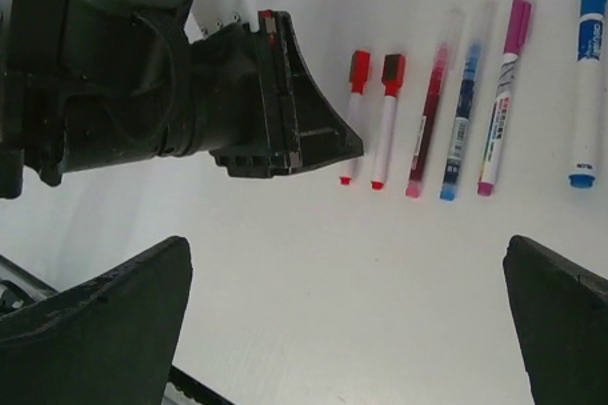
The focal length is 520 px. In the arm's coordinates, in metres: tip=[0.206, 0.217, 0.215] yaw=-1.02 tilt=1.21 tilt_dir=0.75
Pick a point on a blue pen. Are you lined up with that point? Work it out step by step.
Blue pen: pixel (484, 16)
Spot straight below the gripper: (501, 287)
Error right in the picture ≈ 0.003 m
Error up in the picture ≈ 0.193 m
Picture right, in the arm's axes = (cos(yaw), sin(yaw)) = (cos(-1.02), sin(-1.02)) = (0.523, -0.852)
Picture up, in the arm's axes = (-sin(yaw), cos(yaw)) = (0.852, 0.523)
Move = error right * picture right + error up * picture up = 0.003 * (0.523, -0.852) + 0.193 * (0.852, 0.523) = (0.166, 0.098) m
Target = tip + move = (0.206, 0.217) + (0.166, 0.098) = (0.372, 0.315) m
Length of the move = sqrt(0.166^2 + 0.098^2) = 0.193 m
Lined up (within 0.02 m)? 0.193 >= 0.02, so no
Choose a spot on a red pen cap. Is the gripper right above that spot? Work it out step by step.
Red pen cap: pixel (519, 16)
Spot straight below the gripper: (501, 287)
Error right in the picture ≈ 0.028 m
Error up in the picture ≈ 0.181 m
Picture right, in the arm's axes = (cos(yaw), sin(yaw)) = (cos(-1.02), sin(-1.02)) = (0.523, -0.852)
Picture up, in the arm's axes = (-sin(yaw), cos(yaw)) = (0.852, 0.523)
Move = error right * picture right + error up * picture up = 0.028 * (0.523, -0.852) + 0.181 * (0.852, 0.523) = (0.169, 0.071) m
Target = tip + move = (0.206, 0.217) + (0.169, 0.071) = (0.375, 0.288) m
Length of the move = sqrt(0.169^2 + 0.071^2) = 0.183 m
Lined up (within 0.02 m)? 0.183 >= 0.02, so no
